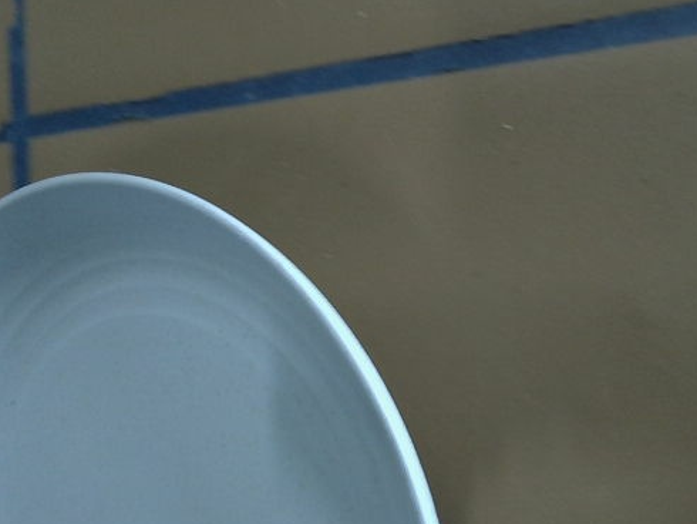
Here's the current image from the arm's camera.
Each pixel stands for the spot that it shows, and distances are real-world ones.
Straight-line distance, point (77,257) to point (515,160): 0.151 meters.
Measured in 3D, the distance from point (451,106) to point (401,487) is 0.148 meters.
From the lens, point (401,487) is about 0.153 meters away.
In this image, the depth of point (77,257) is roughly 0.204 meters.
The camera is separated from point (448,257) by 0.244 meters.
